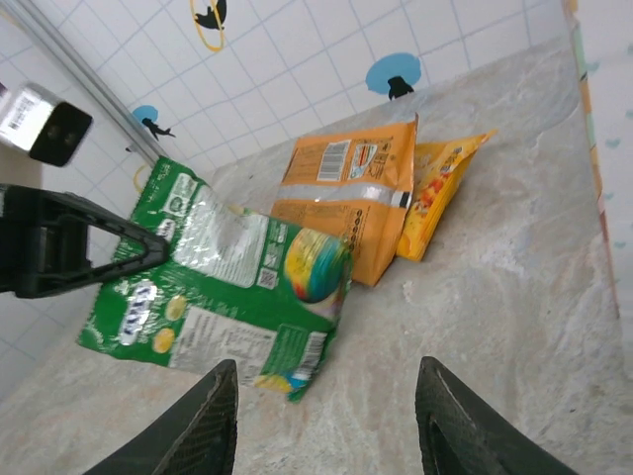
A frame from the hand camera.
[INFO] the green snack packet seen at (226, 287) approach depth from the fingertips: 14 centimetres.
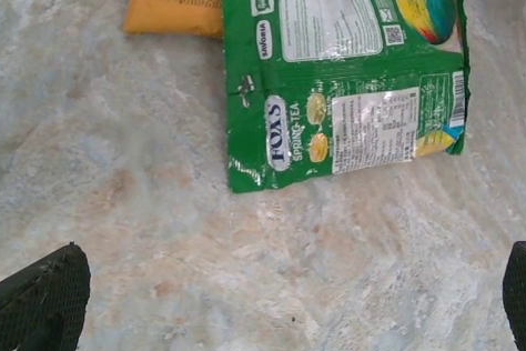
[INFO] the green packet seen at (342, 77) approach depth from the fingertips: 16 centimetres.
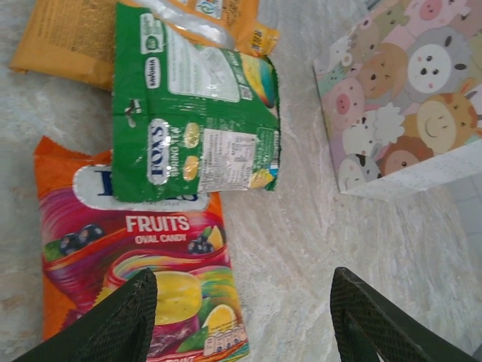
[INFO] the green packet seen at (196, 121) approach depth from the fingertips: 14 centimetres.
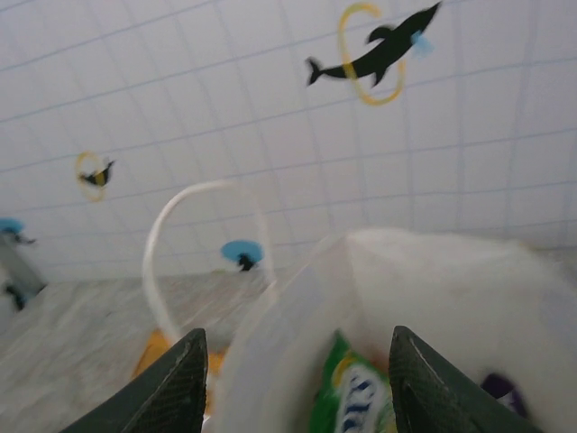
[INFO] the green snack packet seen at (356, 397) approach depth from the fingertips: 11 centimetres.
